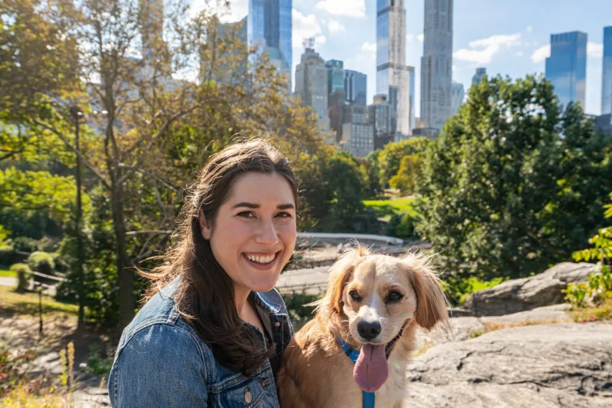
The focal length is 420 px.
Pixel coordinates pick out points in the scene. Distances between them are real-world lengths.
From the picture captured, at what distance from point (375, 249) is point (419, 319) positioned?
878 mm

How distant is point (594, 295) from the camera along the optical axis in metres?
7.55

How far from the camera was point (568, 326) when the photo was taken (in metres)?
6.16

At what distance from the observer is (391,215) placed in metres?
55.6

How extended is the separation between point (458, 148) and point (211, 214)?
2039 centimetres

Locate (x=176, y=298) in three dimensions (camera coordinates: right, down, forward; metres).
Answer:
(-0.55, 0.40, 1.76)

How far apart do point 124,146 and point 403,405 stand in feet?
46.5

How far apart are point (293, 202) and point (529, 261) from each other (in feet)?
56.9

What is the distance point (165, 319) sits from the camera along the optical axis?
1653 mm

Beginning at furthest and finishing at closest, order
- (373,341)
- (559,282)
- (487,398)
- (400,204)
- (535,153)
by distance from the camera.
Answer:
(400,204) > (535,153) > (559,282) > (487,398) > (373,341)

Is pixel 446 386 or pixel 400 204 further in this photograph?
pixel 400 204

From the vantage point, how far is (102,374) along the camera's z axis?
9.05 m

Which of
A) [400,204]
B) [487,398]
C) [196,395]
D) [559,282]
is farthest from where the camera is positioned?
[400,204]

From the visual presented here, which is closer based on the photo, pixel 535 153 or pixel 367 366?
pixel 367 366

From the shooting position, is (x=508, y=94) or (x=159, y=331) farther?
(x=508, y=94)

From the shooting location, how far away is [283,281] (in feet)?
38.2

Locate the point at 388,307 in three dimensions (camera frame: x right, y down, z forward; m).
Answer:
(0.58, 0.72, 2.92)

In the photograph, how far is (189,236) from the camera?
6.82ft

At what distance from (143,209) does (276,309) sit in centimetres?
1408

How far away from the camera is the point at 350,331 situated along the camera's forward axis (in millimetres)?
2811

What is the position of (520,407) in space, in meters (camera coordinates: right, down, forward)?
(1.90, 1.80, 3.70)

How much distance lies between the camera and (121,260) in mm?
12875

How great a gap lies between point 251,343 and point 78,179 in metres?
16.8
